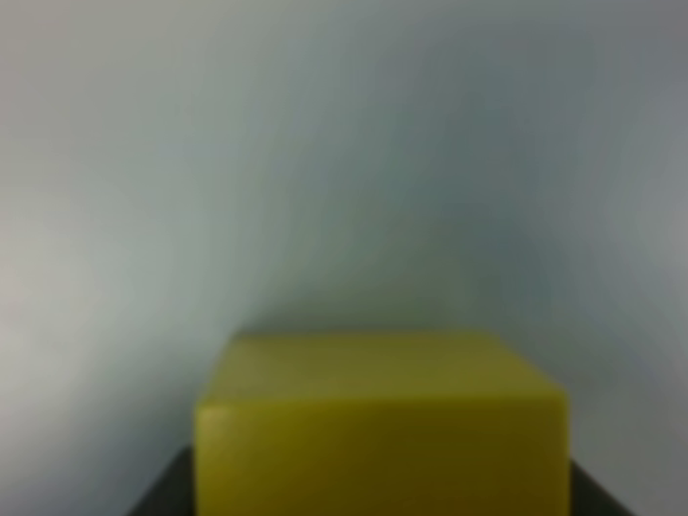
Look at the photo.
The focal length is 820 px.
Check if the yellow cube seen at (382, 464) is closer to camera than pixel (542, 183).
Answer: yes
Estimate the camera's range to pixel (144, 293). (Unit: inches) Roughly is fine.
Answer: Around 5 in.
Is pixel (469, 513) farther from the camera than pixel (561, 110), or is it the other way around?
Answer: Pixel (561, 110), I'd say.
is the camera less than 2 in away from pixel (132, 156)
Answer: no
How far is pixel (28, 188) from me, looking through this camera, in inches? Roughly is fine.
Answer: It's 5 in away.
